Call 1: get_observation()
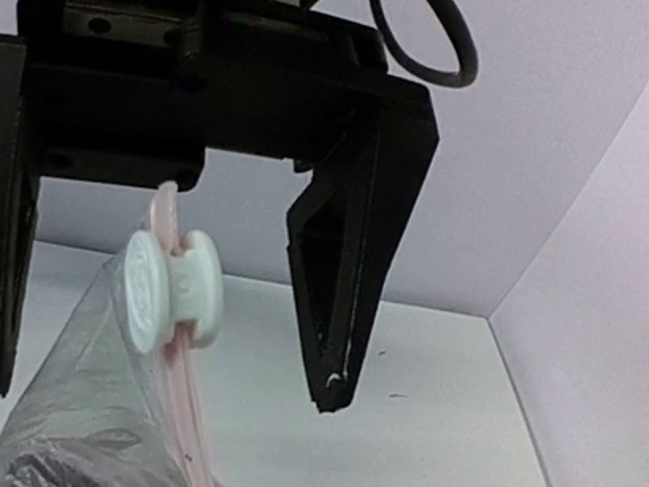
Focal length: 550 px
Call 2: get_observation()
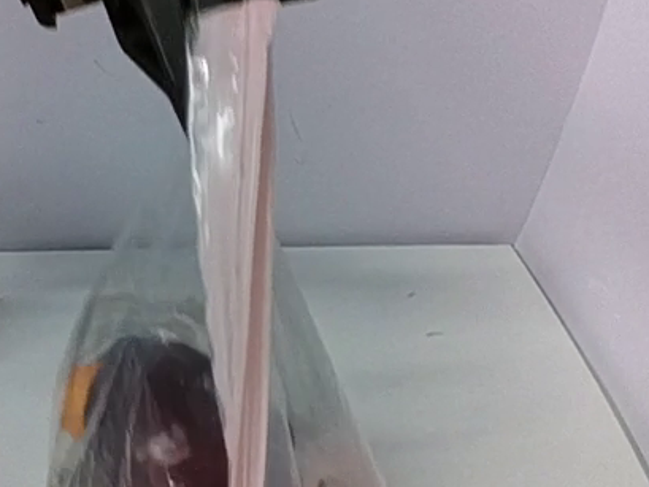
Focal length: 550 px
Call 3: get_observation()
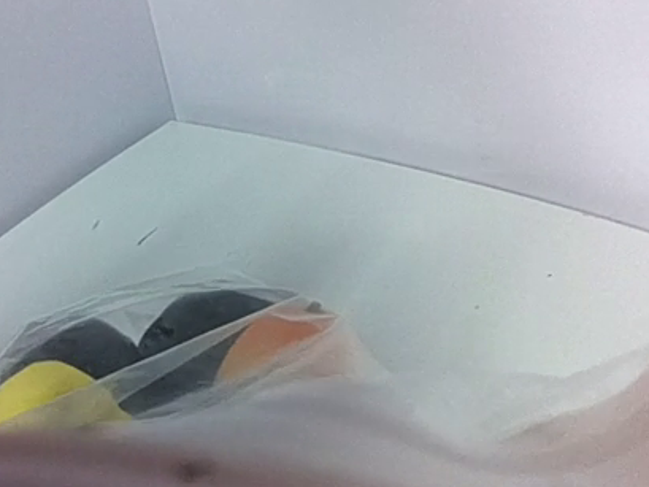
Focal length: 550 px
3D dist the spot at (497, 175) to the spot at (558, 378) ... 9.2 inches
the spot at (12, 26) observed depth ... 17.2 inches
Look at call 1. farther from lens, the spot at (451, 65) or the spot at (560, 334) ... the spot at (560, 334)
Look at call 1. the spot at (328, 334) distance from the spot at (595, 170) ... 24.8 inches
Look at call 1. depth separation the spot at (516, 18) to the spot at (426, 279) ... 9.0 inches
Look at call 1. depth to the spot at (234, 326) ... 23.9 inches
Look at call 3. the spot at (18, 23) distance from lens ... 17.4 inches
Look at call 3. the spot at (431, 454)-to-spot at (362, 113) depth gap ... 10.3 inches
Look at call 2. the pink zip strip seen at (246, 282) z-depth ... 3.4 inches
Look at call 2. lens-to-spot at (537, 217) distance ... 29.1 inches
